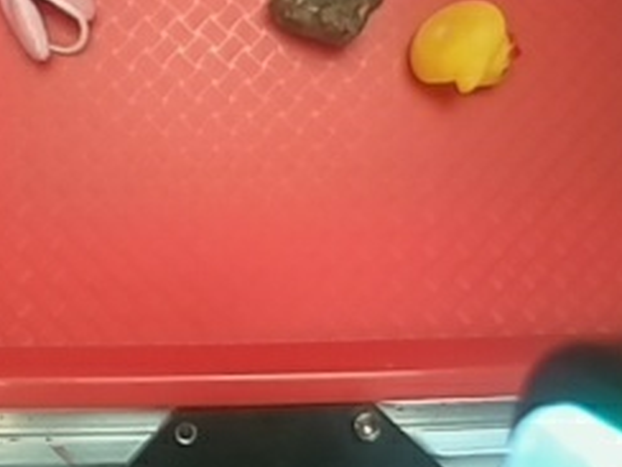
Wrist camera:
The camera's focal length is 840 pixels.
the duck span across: 1.4 in.
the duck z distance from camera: 11.1 in.
